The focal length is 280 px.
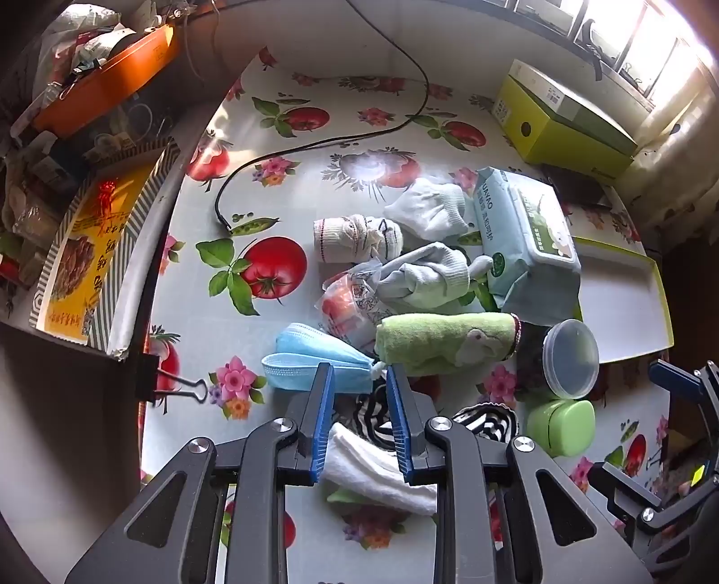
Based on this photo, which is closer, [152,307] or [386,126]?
[152,307]

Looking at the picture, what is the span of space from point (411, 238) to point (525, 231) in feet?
0.355

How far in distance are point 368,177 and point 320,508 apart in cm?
34.9

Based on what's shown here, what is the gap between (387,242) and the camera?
23.6 cm

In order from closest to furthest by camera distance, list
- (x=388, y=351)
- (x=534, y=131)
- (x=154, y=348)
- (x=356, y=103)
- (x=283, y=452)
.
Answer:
(x=283, y=452) < (x=388, y=351) < (x=154, y=348) < (x=534, y=131) < (x=356, y=103)

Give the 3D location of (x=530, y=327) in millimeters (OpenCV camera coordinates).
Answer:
(167, 25, 228)

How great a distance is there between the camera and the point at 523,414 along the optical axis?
0.220 meters

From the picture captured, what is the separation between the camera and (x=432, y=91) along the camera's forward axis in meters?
0.391

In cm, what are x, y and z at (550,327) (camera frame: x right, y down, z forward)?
(18.6, 2.5, 22.0)

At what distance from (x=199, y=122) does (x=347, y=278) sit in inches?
17.04

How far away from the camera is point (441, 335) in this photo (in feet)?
0.627

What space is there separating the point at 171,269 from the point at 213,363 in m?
0.117

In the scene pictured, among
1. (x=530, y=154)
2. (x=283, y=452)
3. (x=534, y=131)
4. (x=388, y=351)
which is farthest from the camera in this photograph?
(x=530, y=154)

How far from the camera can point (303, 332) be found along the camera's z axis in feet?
0.726

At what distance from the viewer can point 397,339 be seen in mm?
190

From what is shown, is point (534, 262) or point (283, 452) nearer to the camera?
point (283, 452)

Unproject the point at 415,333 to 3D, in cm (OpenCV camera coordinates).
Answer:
(4.1, 2.2, 19.0)

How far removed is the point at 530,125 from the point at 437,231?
283 millimetres

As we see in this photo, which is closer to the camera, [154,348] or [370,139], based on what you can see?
[154,348]

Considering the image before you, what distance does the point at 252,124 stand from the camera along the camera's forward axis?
319 mm

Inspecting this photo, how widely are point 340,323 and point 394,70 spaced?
0.470 metres

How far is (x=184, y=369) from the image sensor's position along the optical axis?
8.82 inches

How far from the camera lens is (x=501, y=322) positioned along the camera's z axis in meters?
0.193
